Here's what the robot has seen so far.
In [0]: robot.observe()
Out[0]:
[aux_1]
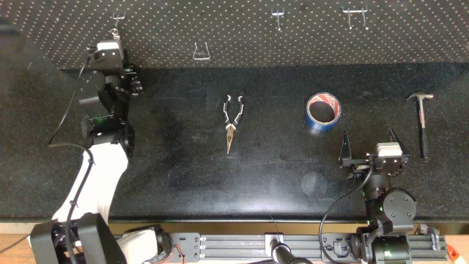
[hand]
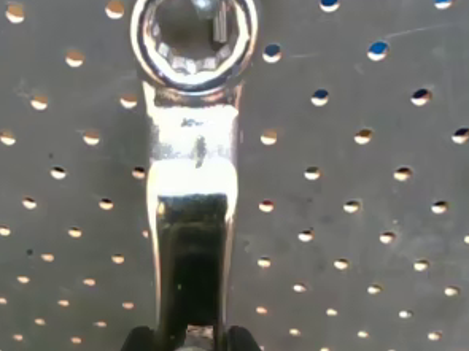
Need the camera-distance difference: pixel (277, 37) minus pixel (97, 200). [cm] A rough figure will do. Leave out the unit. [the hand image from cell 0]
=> -3
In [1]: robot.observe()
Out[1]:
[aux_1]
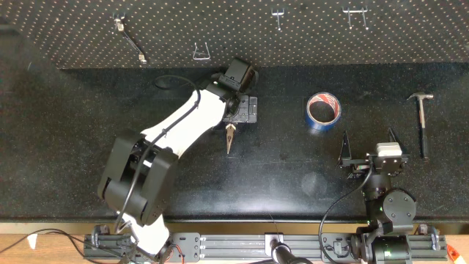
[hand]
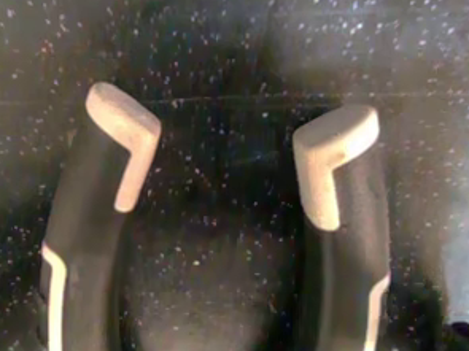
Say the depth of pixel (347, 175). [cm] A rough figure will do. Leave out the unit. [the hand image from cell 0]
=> 16
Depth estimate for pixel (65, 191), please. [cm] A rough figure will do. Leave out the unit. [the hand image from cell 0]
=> 16
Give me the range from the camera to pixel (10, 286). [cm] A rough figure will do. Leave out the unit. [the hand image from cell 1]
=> 9
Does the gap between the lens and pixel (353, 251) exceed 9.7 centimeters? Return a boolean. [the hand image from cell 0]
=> true
